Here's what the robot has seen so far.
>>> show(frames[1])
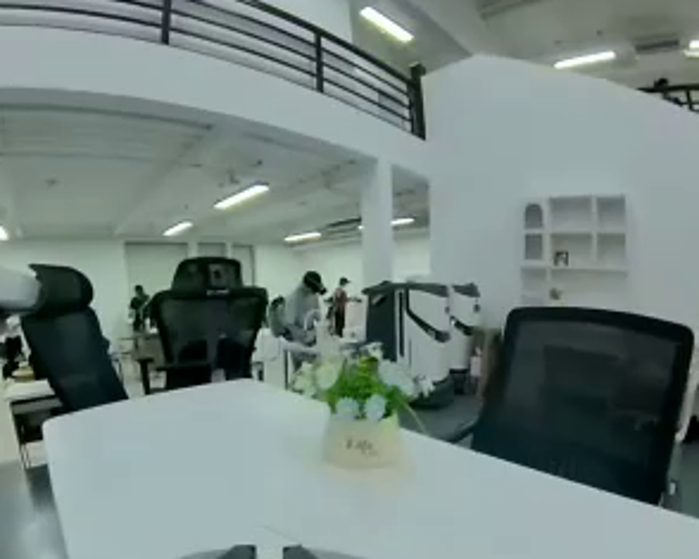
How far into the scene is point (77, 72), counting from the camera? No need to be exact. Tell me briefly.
I'd estimate 1.8 m.

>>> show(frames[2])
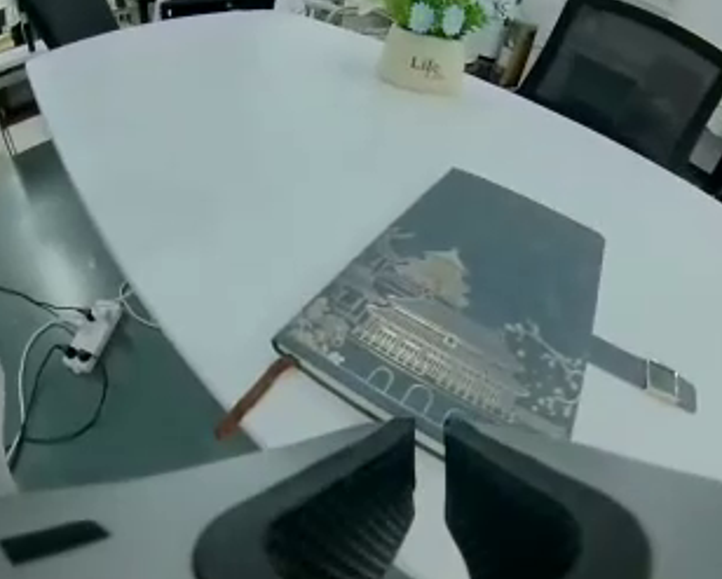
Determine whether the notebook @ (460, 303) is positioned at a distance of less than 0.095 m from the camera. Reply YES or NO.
NO.

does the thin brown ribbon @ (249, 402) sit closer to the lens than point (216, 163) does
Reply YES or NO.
YES.

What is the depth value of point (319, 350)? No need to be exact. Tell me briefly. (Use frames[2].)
About 0.2 m from the camera.

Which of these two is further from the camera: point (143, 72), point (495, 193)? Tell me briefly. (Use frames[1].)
Point (495, 193) sits farther back.

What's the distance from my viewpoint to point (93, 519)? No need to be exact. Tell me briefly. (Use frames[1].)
Maybe 0.3 m.

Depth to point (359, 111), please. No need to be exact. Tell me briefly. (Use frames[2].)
0.4 m from the camera.

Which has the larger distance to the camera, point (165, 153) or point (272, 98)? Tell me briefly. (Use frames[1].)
Probably point (165, 153).

